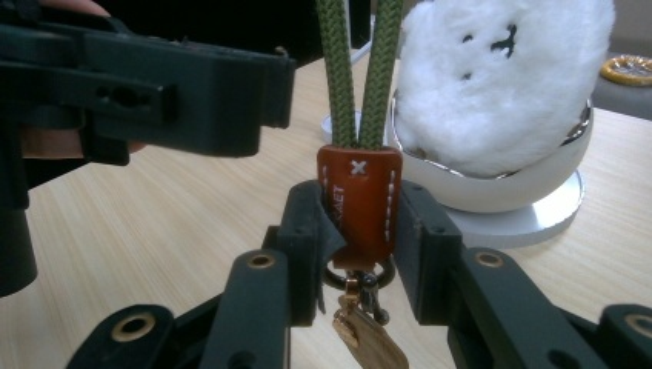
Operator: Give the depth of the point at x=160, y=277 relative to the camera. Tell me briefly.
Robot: The estimated depth of the point at x=160, y=277 from the camera is 254 millimeters.
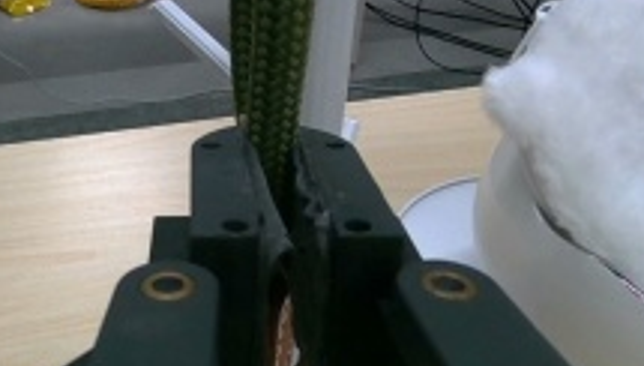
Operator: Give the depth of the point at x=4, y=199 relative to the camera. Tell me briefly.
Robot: The estimated depth of the point at x=4, y=199 from the camera is 349 millimeters.
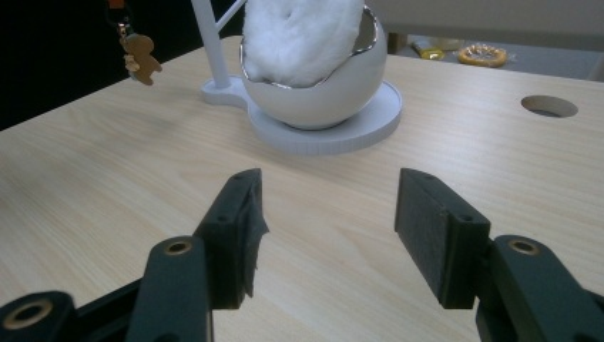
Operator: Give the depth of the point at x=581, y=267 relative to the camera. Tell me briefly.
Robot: The estimated depth of the point at x=581, y=267 from the camera is 183 millimeters.
